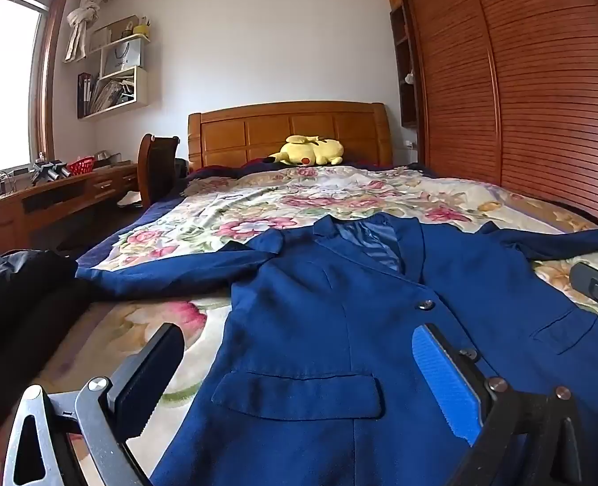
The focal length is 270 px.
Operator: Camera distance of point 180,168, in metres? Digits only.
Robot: 1.63
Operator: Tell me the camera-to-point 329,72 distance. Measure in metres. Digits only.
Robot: 1.73
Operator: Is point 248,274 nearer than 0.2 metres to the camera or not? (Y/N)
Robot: N
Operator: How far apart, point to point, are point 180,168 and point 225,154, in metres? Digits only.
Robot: 0.32
